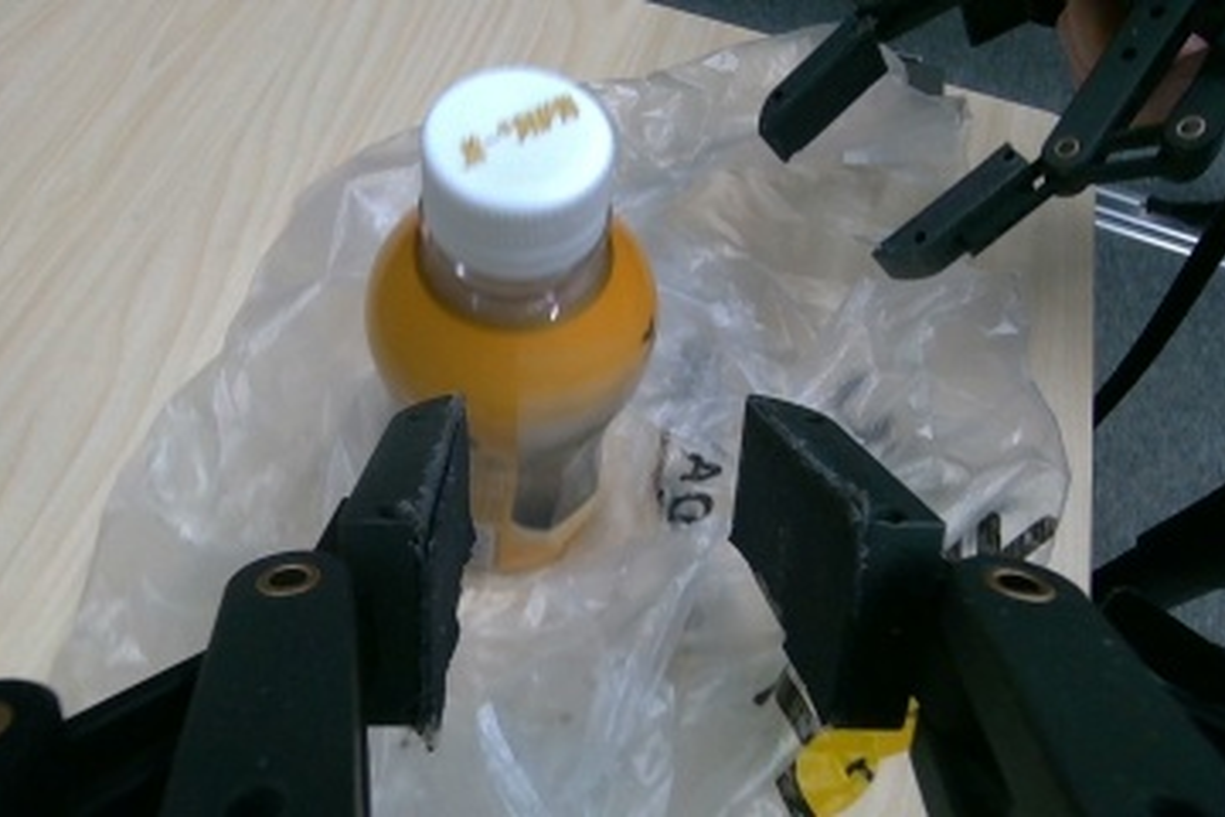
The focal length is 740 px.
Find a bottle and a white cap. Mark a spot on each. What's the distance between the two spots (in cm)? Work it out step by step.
Bottle: at (512, 287), depth ≈ 12.2 cm
White cap: at (518, 141), depth ≈ 11.0 cm
Offset across the image ≈ 2.0 cm
Depth offset = 12.2 − 11.0 = 1.2 cm
Total distance = √(offset across the image² + depth offset²) = √(2.0² + 1.2²) = 2.3 cm
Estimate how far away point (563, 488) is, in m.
0.182
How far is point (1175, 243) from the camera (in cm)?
115.5
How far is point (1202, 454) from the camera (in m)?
1.018
